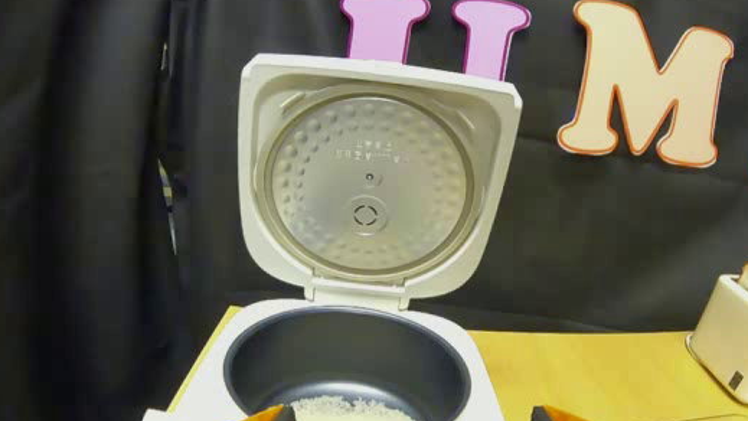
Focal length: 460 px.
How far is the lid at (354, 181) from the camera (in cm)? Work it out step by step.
True size ≈ 22.2 cm
Edge pixels: (239, 169), (499, 197)
Size in the image = √((499 - 239)² + (197 - 169)²) = 262 px
Depth = focal length × true size / size in the image = 460 × 22.2 / 262 = 39.0 cm
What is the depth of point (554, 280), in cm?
80.2
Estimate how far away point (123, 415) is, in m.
0.614
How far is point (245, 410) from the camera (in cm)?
27.1
